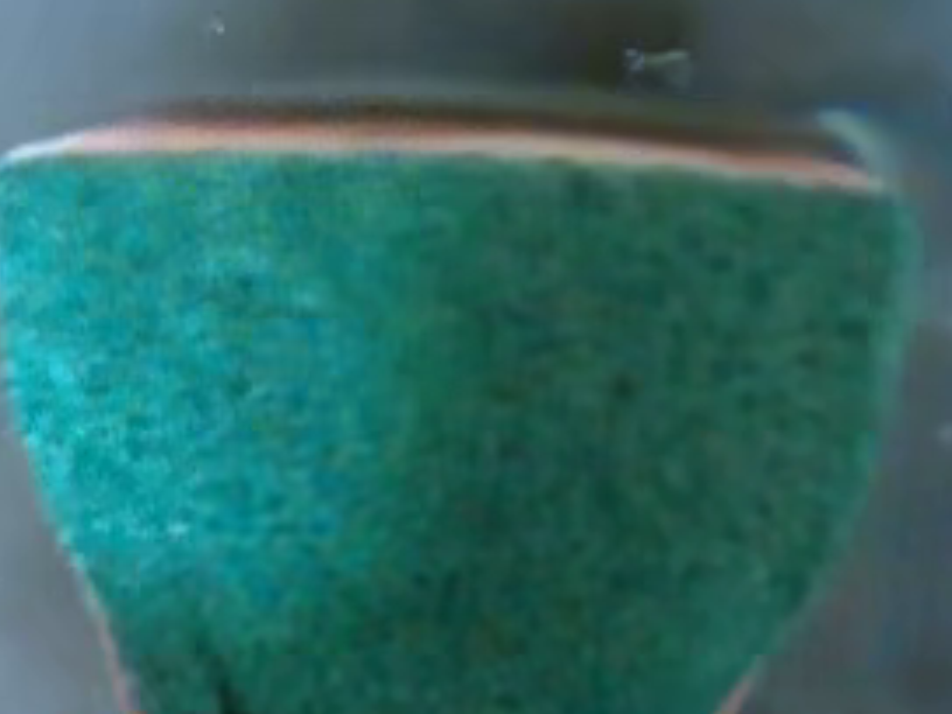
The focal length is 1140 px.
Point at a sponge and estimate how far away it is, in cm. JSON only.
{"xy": [446, 369], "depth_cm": 6.6}
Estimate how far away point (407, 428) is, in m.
0.067
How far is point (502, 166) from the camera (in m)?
0.064
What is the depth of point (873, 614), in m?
0.097
